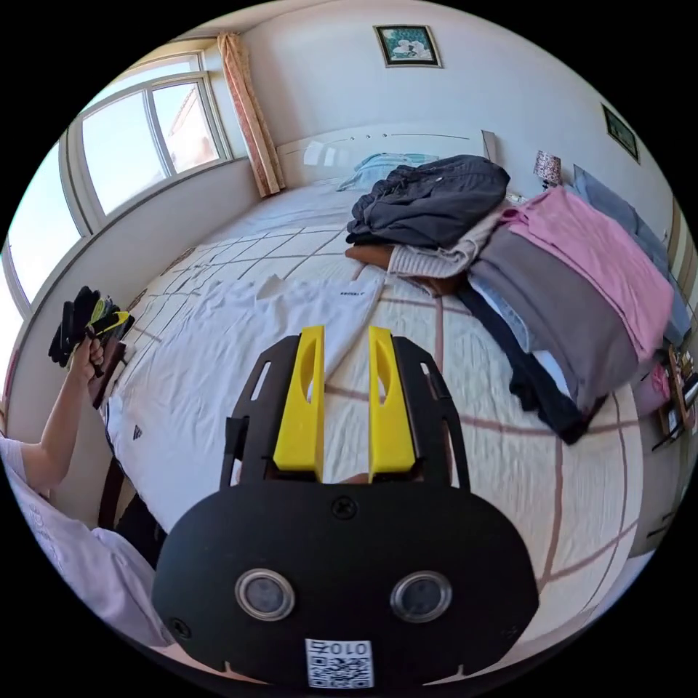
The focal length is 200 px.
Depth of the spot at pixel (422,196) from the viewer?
around 29.1cm
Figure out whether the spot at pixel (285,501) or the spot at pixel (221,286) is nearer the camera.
the spot at pixel (285,501)
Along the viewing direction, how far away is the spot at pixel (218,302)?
around 44.8cm
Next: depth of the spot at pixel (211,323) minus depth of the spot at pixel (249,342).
around 6.1cm
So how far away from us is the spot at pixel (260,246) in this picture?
around 64.1cm
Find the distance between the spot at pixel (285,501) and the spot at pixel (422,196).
around 44.0cm
